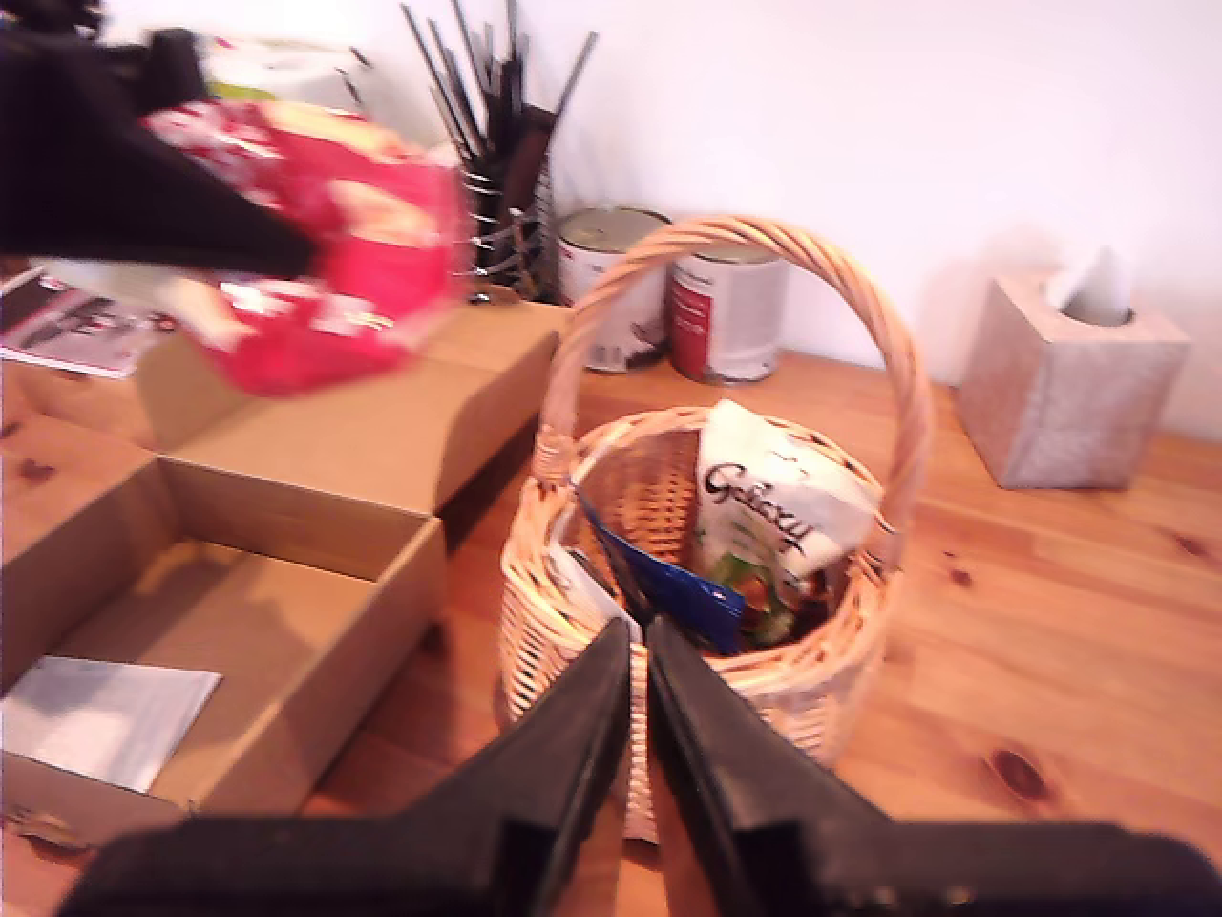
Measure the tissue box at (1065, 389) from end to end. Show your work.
Actual size: about 12.8 cm
Edges: (1032, 486), (1087, 325)
Size in pixels = sqrt((1087 - 1032)^2 + (486 - 325)^2) = 170 px
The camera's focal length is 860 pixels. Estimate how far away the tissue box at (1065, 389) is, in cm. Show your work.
Depth = focal length * actual size / size in pixels = 860 * 12.8 / 170 = 64.8 cm
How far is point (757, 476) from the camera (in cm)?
45.3
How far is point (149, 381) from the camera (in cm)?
56.0
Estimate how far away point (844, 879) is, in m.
0.05
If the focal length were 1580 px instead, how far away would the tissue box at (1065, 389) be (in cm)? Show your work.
Depth = focal length * actual size / size in pixels = 1580 * 12.8 / 170 = 119.0 cm
